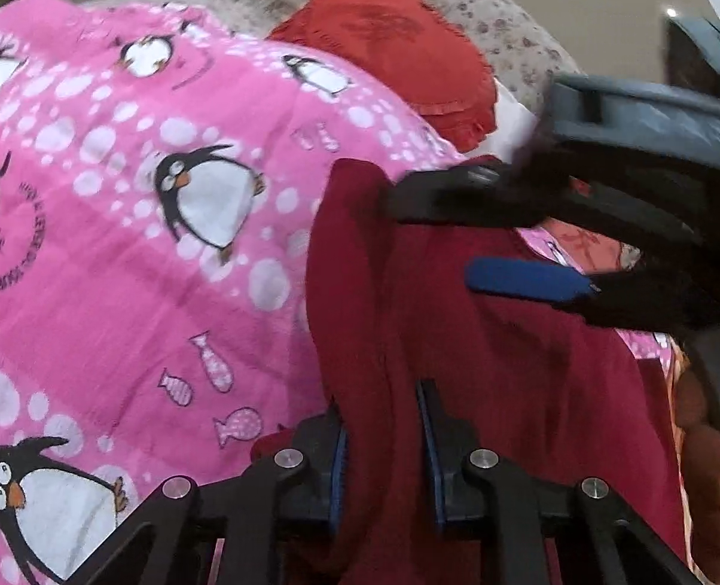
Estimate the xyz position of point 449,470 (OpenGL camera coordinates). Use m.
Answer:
(0.020, -0.041, -0.077)

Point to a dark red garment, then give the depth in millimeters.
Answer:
(508, 390), 169 millimeters

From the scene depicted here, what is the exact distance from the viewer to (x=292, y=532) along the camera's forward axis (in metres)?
0.066

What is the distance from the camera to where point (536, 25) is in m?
0.639

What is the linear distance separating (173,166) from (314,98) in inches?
4.06

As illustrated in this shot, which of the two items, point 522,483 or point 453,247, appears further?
point 453,247

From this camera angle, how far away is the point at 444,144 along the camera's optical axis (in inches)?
13.44

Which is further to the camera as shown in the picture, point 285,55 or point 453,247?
point 285,55

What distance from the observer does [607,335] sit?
23.6 cm

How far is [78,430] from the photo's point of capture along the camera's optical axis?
0.279ft

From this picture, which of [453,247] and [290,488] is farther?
[453,247]

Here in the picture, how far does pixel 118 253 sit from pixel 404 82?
0.527 meters

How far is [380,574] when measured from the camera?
0.273 feet

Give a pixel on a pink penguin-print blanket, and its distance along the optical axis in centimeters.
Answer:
(89, 271), 10.9 centimeters

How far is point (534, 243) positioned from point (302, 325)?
0.249m

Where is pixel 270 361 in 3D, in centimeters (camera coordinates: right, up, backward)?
(-3.6, -2.8, -14.4)

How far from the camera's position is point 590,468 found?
17.9cm

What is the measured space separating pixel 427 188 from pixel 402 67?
0.512 metres

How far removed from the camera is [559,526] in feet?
0.197
